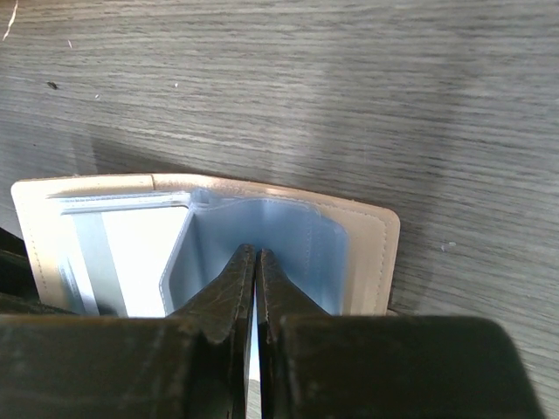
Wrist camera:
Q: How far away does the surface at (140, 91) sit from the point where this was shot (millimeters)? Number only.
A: 155
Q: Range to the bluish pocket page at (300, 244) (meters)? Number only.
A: 0.138
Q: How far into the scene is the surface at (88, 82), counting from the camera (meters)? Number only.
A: 0.166
